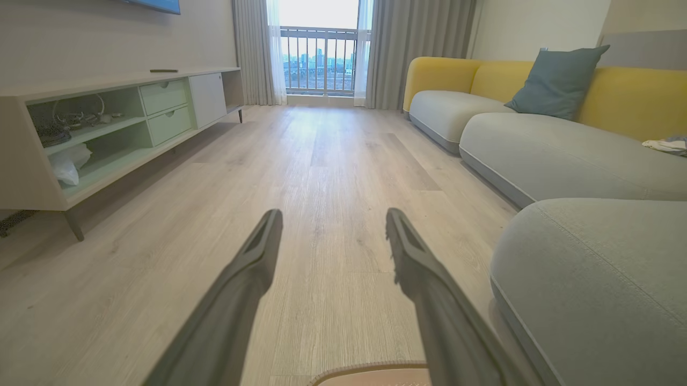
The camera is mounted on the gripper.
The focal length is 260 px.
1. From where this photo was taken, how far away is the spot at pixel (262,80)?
about 3402 millimeters
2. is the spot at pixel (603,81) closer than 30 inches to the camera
no
